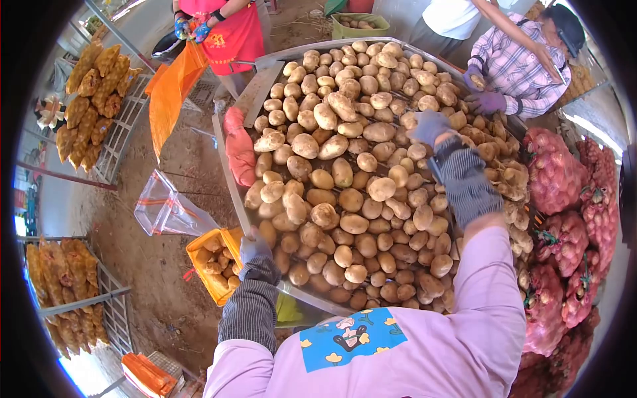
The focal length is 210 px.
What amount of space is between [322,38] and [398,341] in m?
2.424

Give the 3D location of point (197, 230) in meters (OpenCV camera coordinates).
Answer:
(-0.659, 0.165, 0.887)

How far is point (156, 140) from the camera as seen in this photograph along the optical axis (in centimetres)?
83.9

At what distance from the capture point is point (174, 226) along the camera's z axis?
817 millimetres

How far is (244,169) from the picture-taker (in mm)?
543

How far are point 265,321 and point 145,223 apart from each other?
0.854 metres

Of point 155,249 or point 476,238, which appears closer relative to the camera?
point 476,238

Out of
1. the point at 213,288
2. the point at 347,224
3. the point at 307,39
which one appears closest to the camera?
the point at 347,224

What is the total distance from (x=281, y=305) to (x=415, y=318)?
832 millimetres

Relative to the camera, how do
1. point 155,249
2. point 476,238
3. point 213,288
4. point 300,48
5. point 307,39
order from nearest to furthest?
point 476,238 < point 300,48 < point 213,288 < point 155,249 < point 307,39

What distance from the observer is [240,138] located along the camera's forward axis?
0.567m

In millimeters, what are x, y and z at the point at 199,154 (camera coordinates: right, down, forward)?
(-1016, -352, 1385)

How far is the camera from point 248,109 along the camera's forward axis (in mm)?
633

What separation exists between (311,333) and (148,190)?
102.0 cm

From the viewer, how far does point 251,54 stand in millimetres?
807

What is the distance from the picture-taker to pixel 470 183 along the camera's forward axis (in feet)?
0.998

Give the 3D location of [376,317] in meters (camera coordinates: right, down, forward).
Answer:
(0.083, 0.197, 0.289)

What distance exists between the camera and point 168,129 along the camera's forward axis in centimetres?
77.0

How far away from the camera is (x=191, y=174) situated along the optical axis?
1355 mm

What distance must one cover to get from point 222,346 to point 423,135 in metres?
0.579

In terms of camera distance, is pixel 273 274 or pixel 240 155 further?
pixel 240 155

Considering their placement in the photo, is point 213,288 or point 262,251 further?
point 213,288

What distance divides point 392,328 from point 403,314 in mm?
37
